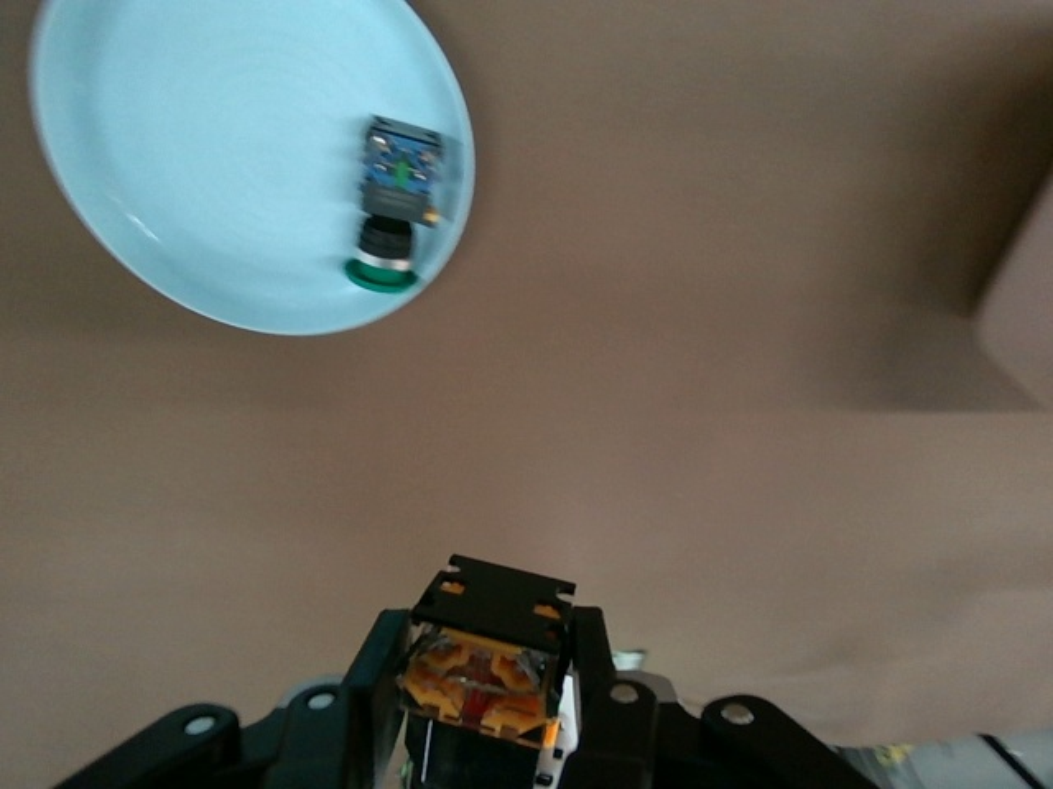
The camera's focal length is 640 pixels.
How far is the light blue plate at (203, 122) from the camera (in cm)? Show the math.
Physical span: about 18.6 cm
Opposite edges: (53, 167), (473, 167)
Span in pixels = 473 - 53 = 420 px
Depth = focal length * physical span / span in pixels = 640 * 18.6 / 420 = 28.3 cm
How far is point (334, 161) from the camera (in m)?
0.31
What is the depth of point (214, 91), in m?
0.28
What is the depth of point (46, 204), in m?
0.30
